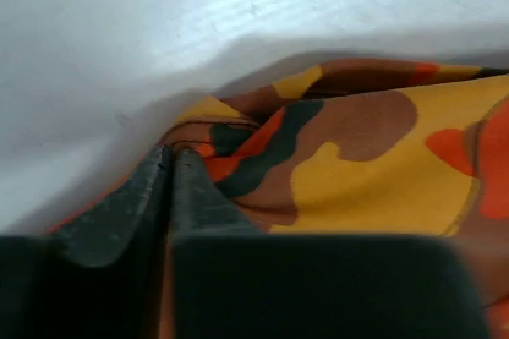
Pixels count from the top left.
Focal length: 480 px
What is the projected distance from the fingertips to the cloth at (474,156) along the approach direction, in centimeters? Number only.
2.1
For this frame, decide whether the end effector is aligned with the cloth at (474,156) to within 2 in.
no
